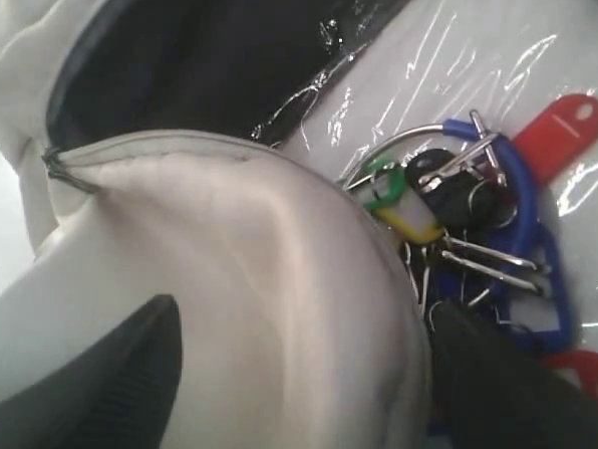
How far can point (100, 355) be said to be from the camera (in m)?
0.090

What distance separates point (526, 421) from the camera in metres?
0.074

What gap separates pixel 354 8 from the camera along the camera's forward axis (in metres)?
0.244

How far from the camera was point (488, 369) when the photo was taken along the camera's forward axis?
0.088 m

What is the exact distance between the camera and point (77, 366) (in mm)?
85

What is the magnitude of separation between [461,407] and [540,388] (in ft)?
0.063

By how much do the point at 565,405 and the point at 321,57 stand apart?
0.212m

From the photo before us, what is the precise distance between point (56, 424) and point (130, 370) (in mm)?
20

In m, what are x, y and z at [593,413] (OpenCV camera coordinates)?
(0.043, 0.028, 0.074)

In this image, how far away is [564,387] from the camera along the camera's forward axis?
0.082 m

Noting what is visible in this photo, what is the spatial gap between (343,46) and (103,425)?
0.714 ft

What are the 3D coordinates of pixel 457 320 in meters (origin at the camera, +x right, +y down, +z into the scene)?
(0.034, 0.021, 0.107)

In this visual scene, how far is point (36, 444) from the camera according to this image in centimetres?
6.3

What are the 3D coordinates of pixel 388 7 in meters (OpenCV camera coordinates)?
(0.043, -0.105, 0.236)

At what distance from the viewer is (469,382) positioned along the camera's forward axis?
9.2 cm

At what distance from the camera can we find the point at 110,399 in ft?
0.260

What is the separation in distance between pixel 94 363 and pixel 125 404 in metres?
0.011
